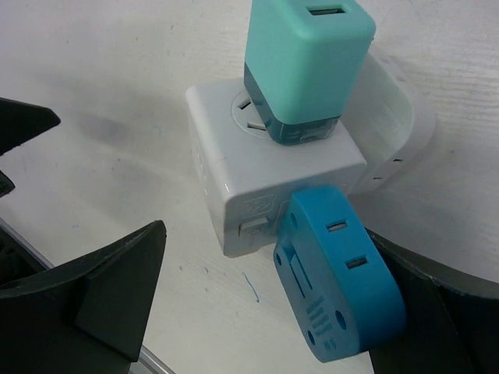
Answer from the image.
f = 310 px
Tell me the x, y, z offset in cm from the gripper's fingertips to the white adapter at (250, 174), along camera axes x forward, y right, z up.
(-4.6, 0.0, 2.4)
